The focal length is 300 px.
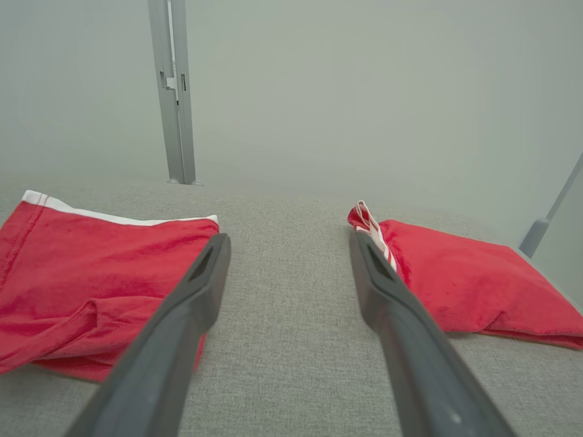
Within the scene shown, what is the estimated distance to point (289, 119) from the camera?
2.318 feet

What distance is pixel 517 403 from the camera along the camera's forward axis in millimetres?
220

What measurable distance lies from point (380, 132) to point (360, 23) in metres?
0.232

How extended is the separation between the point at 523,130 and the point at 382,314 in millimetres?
840

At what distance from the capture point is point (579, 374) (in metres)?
0.248

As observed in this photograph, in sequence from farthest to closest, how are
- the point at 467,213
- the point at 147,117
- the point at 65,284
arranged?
the point at 467,213, the point at 147,117, the point at 65,284

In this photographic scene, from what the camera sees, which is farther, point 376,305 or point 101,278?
point 101,278

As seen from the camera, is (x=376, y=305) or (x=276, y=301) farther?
(x=276, y=301)

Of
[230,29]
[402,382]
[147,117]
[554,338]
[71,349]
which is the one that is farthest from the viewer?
[147,117]

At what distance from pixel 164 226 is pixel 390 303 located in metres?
0.243

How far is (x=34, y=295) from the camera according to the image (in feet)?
0.635

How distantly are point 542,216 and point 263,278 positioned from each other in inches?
34.55

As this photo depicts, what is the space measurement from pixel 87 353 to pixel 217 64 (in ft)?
2.092

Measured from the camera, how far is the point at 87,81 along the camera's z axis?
674mm

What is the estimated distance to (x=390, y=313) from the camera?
7.6 centimetres

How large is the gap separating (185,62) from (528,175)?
2.841 feet

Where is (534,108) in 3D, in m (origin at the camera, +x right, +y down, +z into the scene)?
(0.546, -0.247, 0.680)

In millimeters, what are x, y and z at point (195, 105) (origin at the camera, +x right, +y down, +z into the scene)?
(-227, -268, 697)

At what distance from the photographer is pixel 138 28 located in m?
0.618

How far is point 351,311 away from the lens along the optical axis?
0.271 metres

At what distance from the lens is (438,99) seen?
676 millimetres

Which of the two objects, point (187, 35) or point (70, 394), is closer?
point (70, 394)

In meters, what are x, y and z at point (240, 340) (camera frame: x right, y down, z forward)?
(-0.040, 0.095, 0.232)
